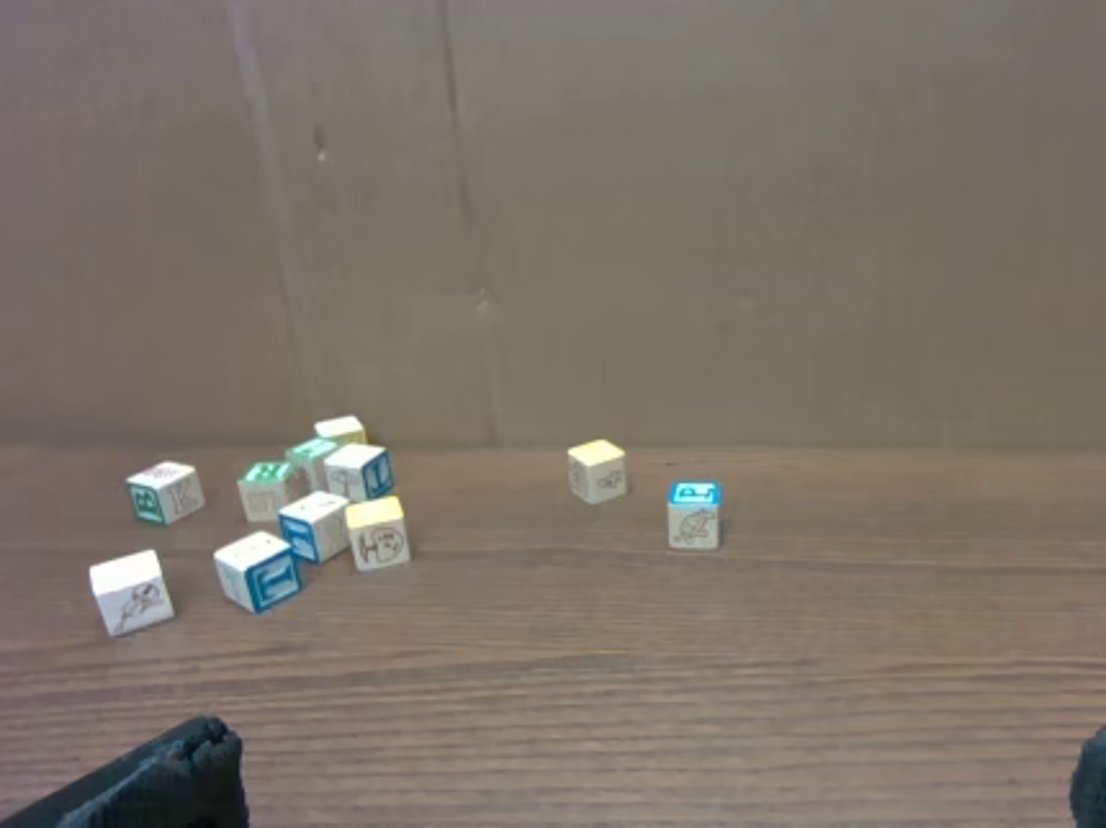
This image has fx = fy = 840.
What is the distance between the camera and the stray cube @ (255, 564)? 439 mm
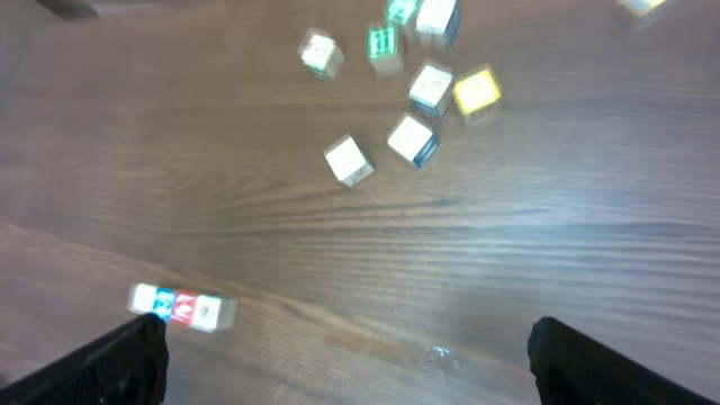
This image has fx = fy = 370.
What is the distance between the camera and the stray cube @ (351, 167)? 343 mm
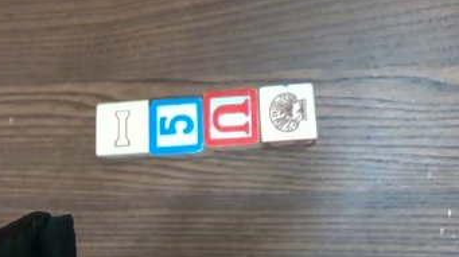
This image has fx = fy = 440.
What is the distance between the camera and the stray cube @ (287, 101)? 234 mm
